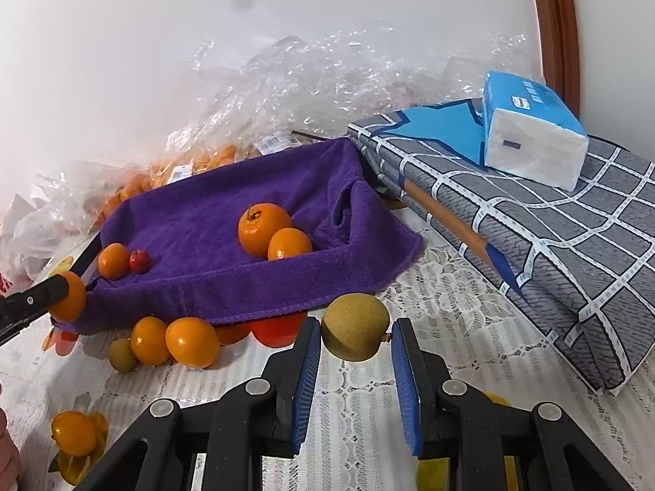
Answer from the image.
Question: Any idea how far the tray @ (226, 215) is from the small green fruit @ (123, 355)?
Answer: 18.8 cm

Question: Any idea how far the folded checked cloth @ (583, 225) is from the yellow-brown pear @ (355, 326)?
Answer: 17.8 cm

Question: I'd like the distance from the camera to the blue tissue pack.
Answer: 21.5 cm

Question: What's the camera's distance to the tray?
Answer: 32.1 cm

